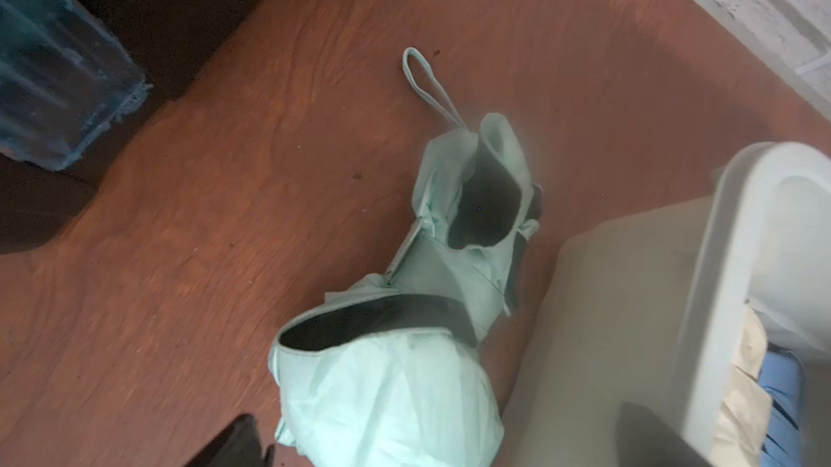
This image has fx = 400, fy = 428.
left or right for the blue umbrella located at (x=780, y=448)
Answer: right
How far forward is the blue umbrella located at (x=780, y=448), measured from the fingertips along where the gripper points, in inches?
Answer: 4.1
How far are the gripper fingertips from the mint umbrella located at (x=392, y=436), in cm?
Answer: 7.0
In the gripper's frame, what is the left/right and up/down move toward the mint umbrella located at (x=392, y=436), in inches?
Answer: 0.8 left, 2.2 down
